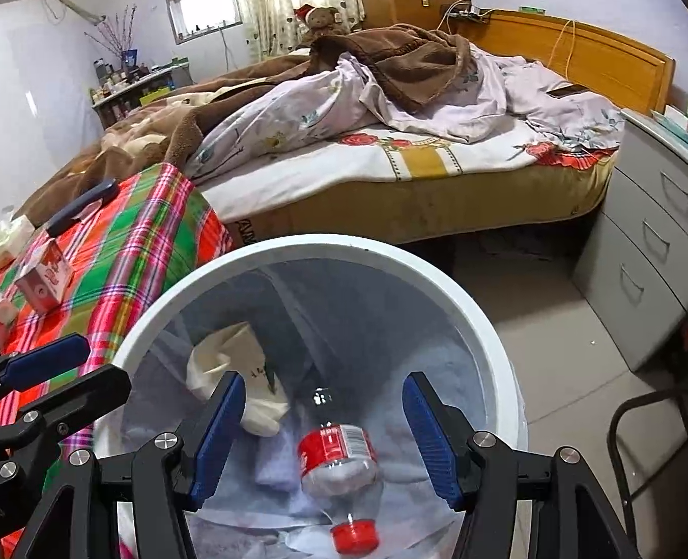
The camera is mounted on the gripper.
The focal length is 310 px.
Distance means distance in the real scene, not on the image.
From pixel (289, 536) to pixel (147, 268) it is 11 inches.
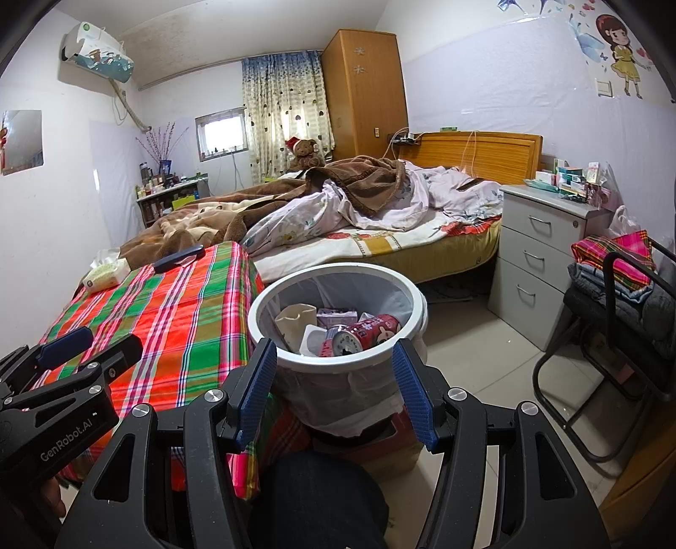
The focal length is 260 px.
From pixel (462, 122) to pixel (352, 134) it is 38 inches.
